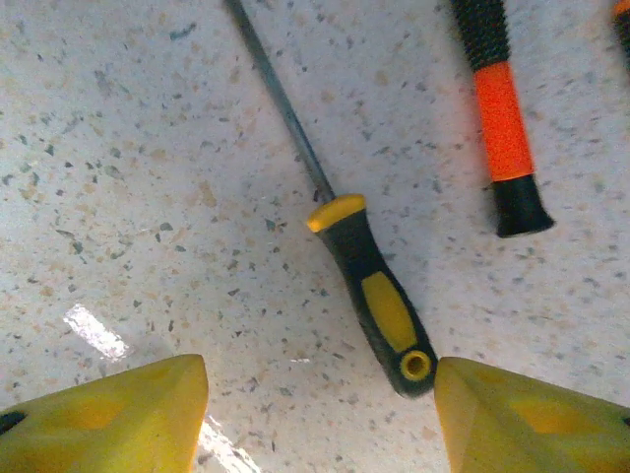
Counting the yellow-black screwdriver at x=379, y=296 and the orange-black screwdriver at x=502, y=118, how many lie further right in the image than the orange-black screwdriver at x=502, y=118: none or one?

none

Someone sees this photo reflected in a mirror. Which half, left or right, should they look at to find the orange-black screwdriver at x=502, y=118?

left

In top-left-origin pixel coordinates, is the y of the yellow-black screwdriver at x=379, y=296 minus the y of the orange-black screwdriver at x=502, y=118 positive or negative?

positive

